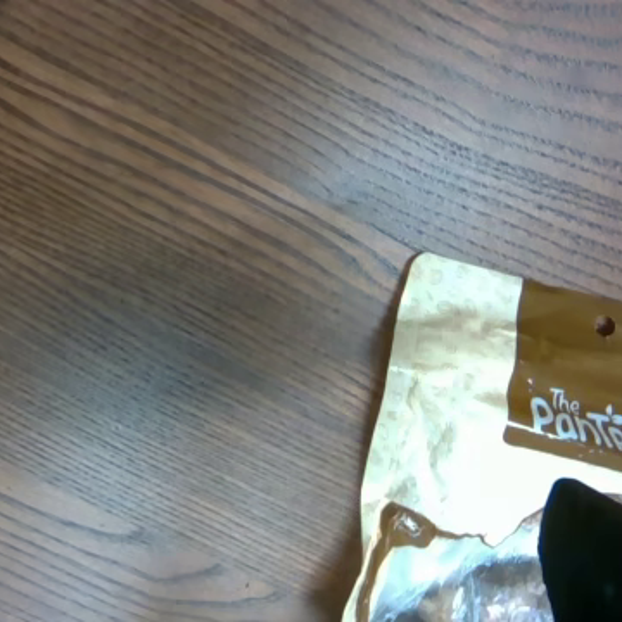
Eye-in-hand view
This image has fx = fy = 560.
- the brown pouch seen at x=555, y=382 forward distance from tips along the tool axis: 10 cm
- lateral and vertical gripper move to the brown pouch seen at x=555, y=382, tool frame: 12 cm right; 4 cm down
